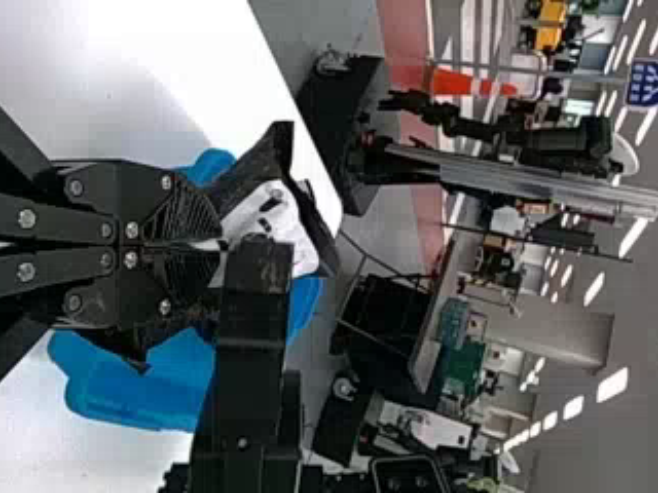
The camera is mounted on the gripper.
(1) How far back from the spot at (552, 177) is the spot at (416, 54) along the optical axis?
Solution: About 1.62 m.
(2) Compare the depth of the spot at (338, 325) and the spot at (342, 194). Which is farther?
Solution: The spot at (338, 325).
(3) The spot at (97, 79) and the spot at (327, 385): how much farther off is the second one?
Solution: About 2.85 m.
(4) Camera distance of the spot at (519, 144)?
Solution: About 1.68 m.
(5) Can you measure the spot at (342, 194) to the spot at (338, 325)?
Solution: About 1.34 m.
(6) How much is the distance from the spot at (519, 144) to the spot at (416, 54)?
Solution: About 1.96 m.
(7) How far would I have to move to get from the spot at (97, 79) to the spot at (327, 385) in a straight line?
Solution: About 3.07 m.
